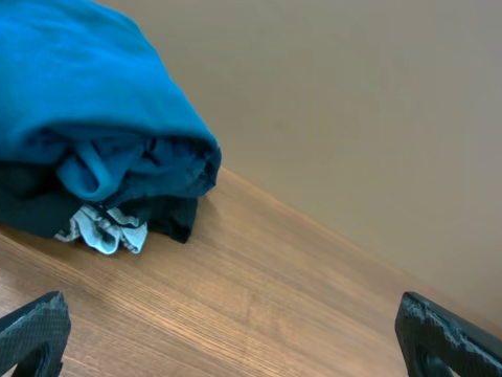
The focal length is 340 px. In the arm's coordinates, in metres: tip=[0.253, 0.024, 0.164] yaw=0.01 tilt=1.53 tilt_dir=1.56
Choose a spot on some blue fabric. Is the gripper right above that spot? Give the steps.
Blue fabric: at (73, 103)
Going straight down, the gripper lands: below the image
Error right in the image ≈ -0.100 m
Error up in the image ≈ 0.153 m
Image right, in the arm's axes = (cos(yaw), sin(yaw)) = (cos(0.01), sin(0.01)) = (1.000, 0.010)
Image up, in the arm's axes = (-sin(yaw), cos(yaw)) = (-0.010, 1.000)
Move = error right × image right + error up × image up = -0.100 × (1.000, 0.010) + 0.153 × (-0.010, 1.000) = (-0.102, 0.152) m
Goal = tip + move = (0.253, 0.024) + (-0.102, 0.152) = (0.151, 0.176) m
Length of the move = √((-0.102)² + 0.152²) = 0.183 m
Lined up (within 0.02 m)? 0.183 ≥ 0.02, so no
